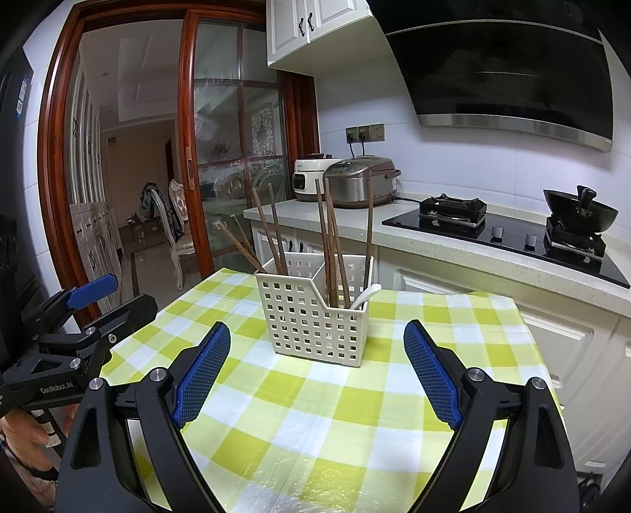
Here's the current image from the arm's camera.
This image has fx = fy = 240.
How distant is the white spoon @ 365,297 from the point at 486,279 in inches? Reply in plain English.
roughly 14.7 inches
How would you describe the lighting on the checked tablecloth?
The checked tablecloth is brightly and fairly evenly lit.
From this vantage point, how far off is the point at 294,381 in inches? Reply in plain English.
Approximately 12.6 inches.
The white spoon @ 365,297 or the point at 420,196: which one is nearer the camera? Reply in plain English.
The white spoon @ 365,297 is closer to the camera.
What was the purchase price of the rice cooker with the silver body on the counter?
The purchase price of the rice cooker cannot be determined from the photo.
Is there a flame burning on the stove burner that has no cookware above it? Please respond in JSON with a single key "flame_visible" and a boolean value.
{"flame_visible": false}
